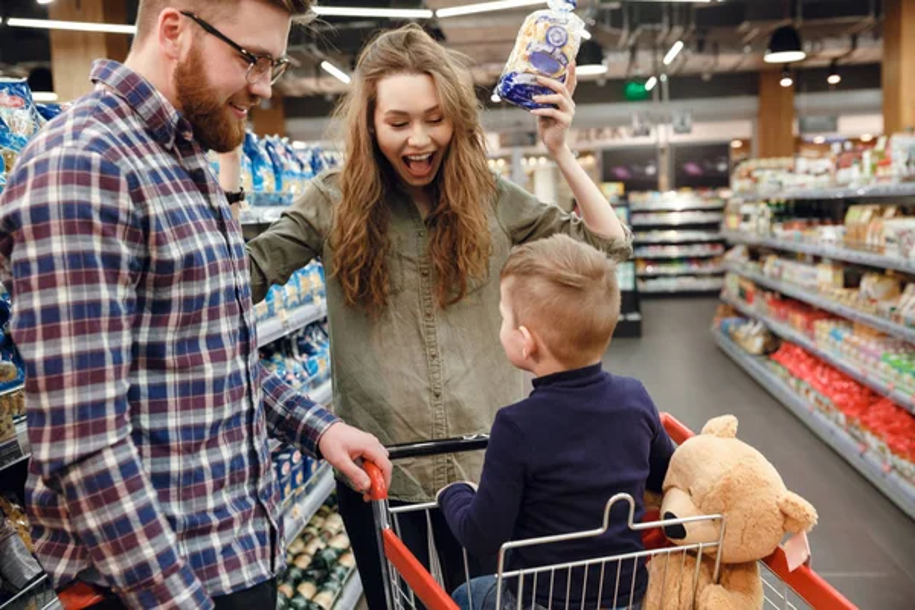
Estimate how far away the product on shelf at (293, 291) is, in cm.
336.5
